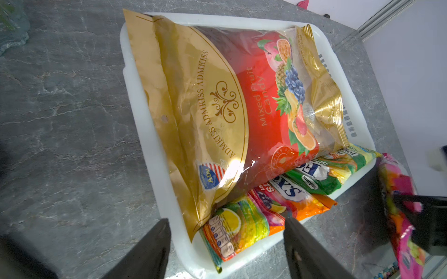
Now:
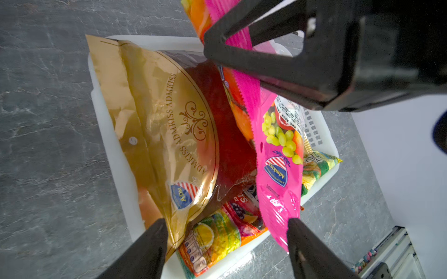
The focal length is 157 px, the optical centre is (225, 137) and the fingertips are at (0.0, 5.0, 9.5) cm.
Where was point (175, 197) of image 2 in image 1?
[203, 177]
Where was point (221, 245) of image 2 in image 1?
[248, 233]
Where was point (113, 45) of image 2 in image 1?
[148, 20]
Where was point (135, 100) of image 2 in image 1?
[166, 78]
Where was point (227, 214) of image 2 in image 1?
[253, 202]
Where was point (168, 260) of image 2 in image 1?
[195, 242]
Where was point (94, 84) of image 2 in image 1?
[127, 61]
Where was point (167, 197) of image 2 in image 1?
[194, 177]
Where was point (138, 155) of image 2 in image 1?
[169, 134]
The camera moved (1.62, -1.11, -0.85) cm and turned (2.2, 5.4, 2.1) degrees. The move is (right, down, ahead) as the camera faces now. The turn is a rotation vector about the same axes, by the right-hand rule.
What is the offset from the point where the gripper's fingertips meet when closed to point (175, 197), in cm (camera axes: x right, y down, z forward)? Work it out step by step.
In image 1: (203, 177)
Lens distortion: small
Corrected for the turn = (203, 177) rotated by (-2.2, -5.4, -2.1) degrees = (189, 185)
Shift in x = 189 - 175 = 14 px
Pixels from centre = 189 - 225 = -36 px
Depth = (focal length · move right - pixels from centre · move ahead) / shift = (157 · 1.62 - (-36) · (-0.85)) / 14 = (254.34 - 30.6) / 14 = 223.74 / 14 = 16.0 cm
Right of the camera ≈ -5.1 cm
Down from the camera ≈ 5.7 cm
From the fingertips = (right, down, depth) - fingertips = (-5.1, 5.7, 16.0) - (0.0, 5.0, 9.5) = (-5.1, 0.7, 6.5) cm
Would closing now pinch that exact spot? no
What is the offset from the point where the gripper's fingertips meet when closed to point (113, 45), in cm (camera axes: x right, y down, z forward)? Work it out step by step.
In image 1: (148, 20)
Lens distortion: small, but non-square pixels can throw off triangulation
Estimated depth ≈ 16.7 cm
Right of the camera ≈ -11.9 cm
Down from the camera ≈ -9.2 cm
From the fingertips = (right, down, depth) - fingertips = (-11.9, -9.2, 16.7) - (0.0, 5.0, 9.5) = (-11.9, -14.2, 7.2) cm
Would closing now pinch that exact spot? no
